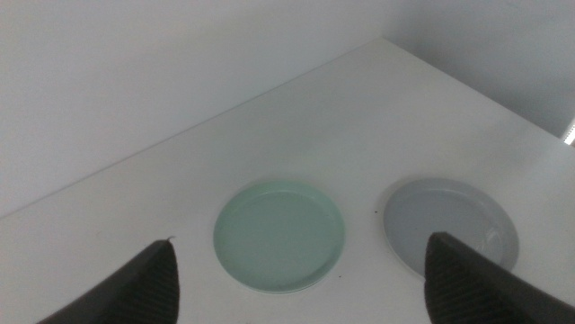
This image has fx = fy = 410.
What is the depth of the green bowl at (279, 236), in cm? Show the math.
True span ≈ 18.8 cm
Edges: (213, 236), (344, 236)
Span in the image = 344 - 213 = 131 px
Depth = focal length · true span / span in the image = 410 · 18.8 / 131 = 58.8 cm
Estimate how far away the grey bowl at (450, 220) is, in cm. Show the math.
True span ≈ 18.2 cm
Edges: (384, 228), (510, 221)
Span in the image = √((510 - 384)² + (228 - 221)²) = 126 px
Depth = focal length · true span / span in the image = 410 · 18.2 / 126 = 59.2 cm
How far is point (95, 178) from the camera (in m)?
0.675
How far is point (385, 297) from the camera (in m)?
0.527
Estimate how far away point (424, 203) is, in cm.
62.4
